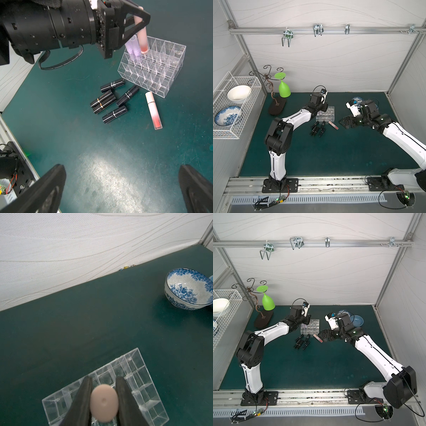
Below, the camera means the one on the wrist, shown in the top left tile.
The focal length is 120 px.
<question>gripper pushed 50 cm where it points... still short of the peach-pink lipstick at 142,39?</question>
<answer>No</answer>
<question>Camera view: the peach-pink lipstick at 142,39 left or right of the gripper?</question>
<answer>The answer is right.</answer>
